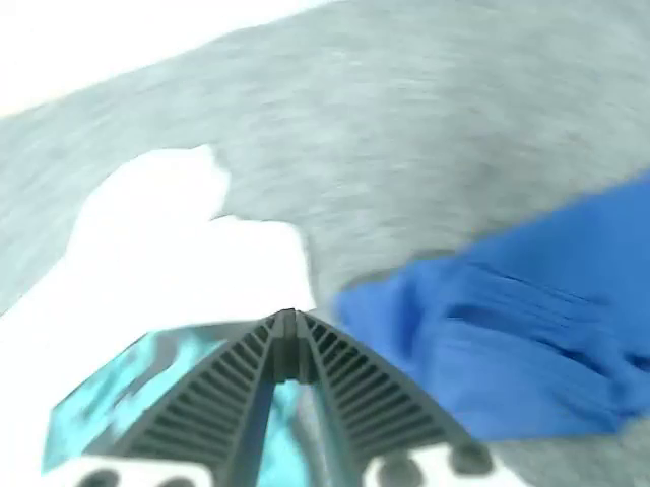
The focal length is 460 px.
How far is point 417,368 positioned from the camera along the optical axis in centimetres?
27.7

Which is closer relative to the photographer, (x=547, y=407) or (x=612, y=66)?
(x=547, y=407)

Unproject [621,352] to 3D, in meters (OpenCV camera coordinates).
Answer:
(0.180, 0.065, 0.277)

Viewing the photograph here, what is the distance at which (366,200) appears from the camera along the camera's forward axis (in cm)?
33.3

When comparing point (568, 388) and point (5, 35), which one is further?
point (5, 35)

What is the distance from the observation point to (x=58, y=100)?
41.9 centimetres

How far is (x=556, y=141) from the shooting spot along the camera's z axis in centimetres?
31.2

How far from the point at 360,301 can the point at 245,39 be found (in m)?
0.248

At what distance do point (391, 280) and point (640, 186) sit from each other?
0.559 ft

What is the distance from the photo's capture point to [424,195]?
324mm

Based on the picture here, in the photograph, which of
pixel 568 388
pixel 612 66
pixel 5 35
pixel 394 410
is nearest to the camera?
pixel 394 410

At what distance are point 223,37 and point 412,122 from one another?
0.599 ft

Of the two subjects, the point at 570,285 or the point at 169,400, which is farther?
the point at 570,285

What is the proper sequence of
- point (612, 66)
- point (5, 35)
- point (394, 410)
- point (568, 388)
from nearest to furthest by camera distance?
point (394, 410)
point (568, 388)
point (612, 66)
point (5, 35)

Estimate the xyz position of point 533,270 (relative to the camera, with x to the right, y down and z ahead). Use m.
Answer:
(0.136, 0.017, 0.298)

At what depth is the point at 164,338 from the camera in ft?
1.008

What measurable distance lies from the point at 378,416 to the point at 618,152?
29.6 centimetres

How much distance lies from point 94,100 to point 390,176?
0.900ft

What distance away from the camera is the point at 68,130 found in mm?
409

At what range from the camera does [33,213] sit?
39.9cm

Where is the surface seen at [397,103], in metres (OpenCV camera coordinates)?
(0.056, -0.105, 0.343)

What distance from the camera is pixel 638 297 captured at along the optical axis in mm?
281

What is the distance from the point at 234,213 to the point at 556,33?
26.8 cm
